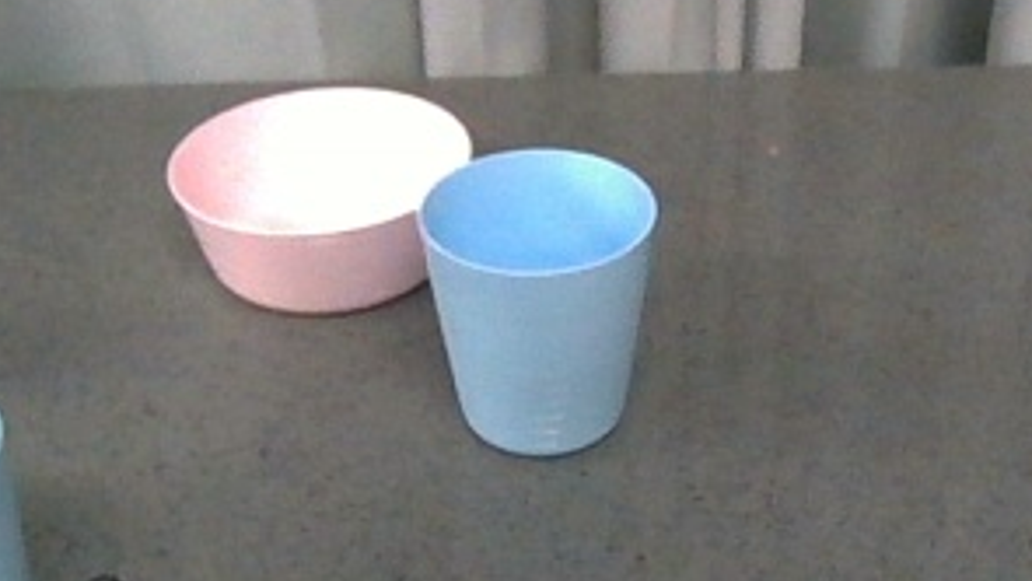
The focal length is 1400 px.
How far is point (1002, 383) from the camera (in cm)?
50.5
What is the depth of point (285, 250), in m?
0.518
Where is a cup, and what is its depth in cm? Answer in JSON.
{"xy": [536, 236], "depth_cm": 49.0}
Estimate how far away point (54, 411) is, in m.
0.493
